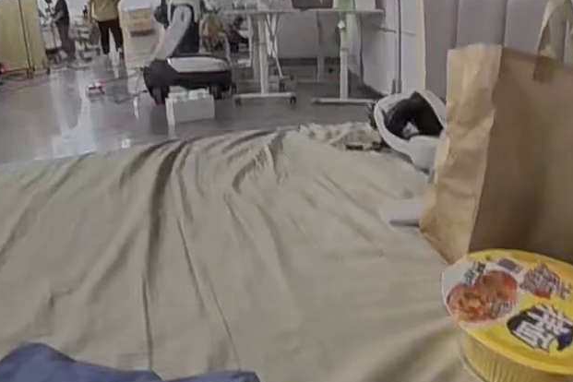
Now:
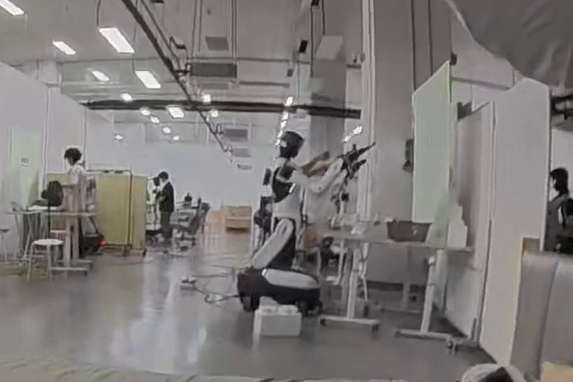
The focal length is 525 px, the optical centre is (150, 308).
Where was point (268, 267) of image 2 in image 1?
[172, 55]
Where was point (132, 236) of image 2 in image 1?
[31, 58]
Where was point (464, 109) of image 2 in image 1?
out of view
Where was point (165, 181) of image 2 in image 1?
out of view
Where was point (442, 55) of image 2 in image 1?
out of view
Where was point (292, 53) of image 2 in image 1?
out of view
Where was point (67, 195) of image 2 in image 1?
out of view
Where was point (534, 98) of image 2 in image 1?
out of view
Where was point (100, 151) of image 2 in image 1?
out of view
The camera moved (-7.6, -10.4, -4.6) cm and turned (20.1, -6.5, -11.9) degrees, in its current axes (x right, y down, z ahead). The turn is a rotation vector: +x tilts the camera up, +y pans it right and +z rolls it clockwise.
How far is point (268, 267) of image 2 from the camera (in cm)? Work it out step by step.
Same point in image 1: (172, 55)
Lens distortion: too large to triangulate
Depth by eye ~ 448.3 cm
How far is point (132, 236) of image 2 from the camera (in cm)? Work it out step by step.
Same point in image 1: (31, 58)
Lens distortion: too large to triangulate
Depth by eye ~ 730.8 cm
